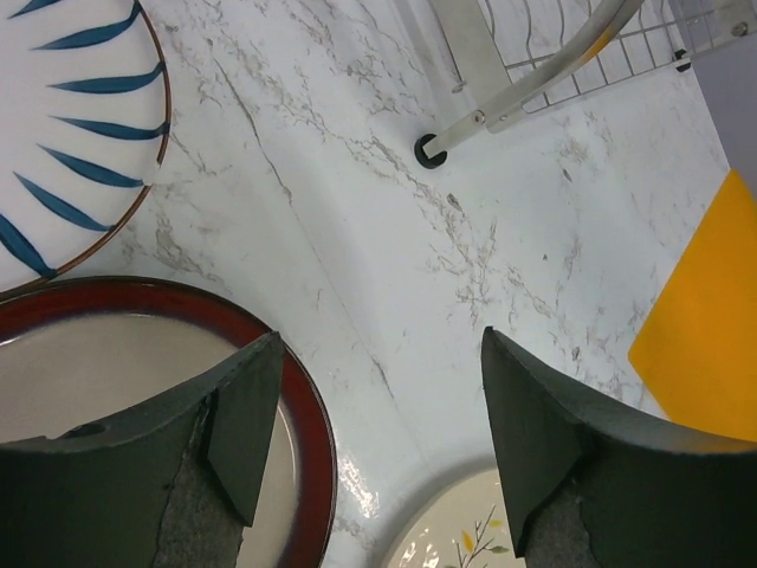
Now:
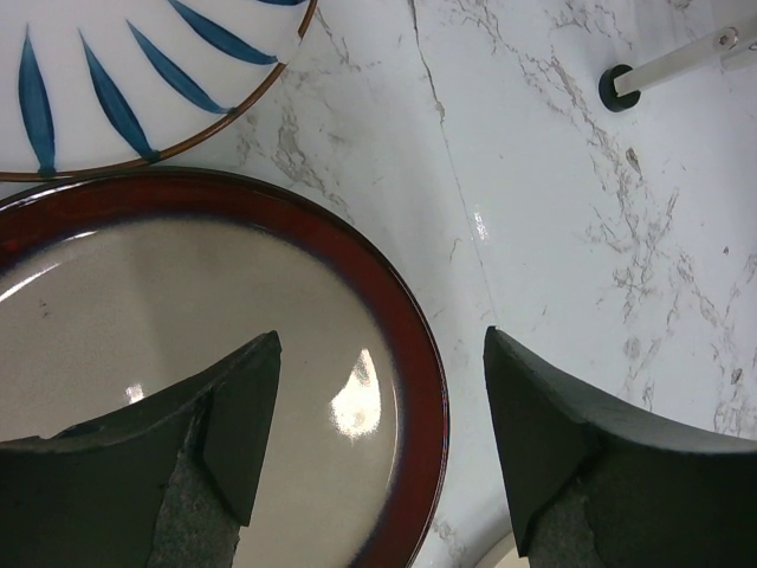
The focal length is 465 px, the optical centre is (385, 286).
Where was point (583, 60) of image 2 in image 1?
[398, 135]
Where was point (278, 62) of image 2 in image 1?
[144, 185]
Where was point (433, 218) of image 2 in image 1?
[296, 277]
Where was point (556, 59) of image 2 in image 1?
[376, 138]
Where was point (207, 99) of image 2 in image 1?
[91, 221]
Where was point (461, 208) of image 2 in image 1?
[319, 265]
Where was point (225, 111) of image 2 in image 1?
[107, 228]
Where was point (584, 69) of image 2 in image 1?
[400, 141]
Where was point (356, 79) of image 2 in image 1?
[214, 182]
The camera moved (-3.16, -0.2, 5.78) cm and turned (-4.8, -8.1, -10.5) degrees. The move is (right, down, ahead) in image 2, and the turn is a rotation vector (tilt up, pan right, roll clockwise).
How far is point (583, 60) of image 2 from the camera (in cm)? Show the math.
Match in image 1: (398, 135)
Lens distortion: small
Without the rotation = (398, 135) rotated by (4.8, 8.1, 10.5) degrees = (498, 99)
Parallax in x = 498 - 583 = -85 px
Pixels from centre = 498 - 385 = 113 px
Depth = (focal length × move right - pixels from centre × move ahead) / parallax = (465 × (-3.16) - 113 × 5.78) / (-85) = (-1469.4 - 653.14) / (-85) = -2122.54 / (-85) = 25.0 cm
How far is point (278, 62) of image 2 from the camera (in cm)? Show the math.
Match in image 1: (144, 185)
Lens distortion: small
Without the rotation = (144, 185) rotated by (4.8, 8.1, 10.5) degrees = (242, 115)
Parallax in y = 115 - 62 = 53 px
Pixels from centre = 115 - 286 = -171 px
Depth = (focal length × move down - pixels from centre × move ahead) / parallax = (465 × (-0.2) - (-171) × 5.78) / 53 = (-93 - (-988.38)) / 53 = 895.38 / 53 = 16.9 cm
